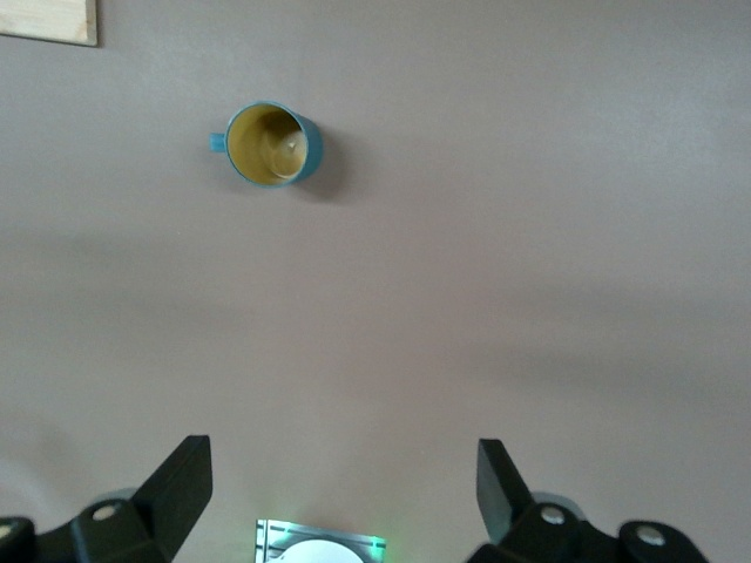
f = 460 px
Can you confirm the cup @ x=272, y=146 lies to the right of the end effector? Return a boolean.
false
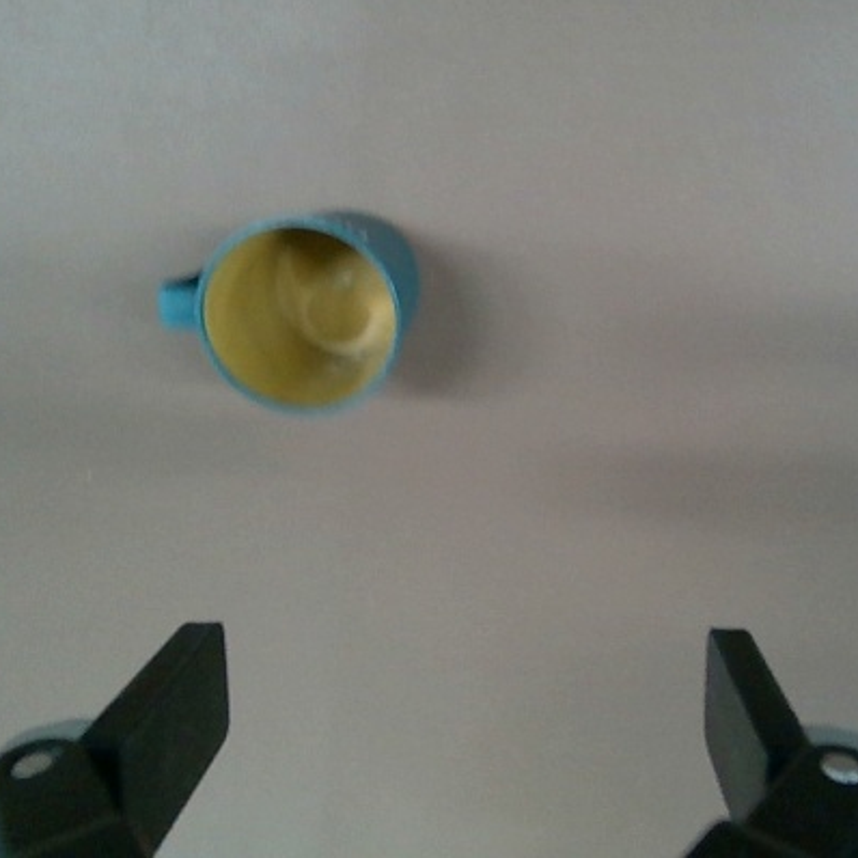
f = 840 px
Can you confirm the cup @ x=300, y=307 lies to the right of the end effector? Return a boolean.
false
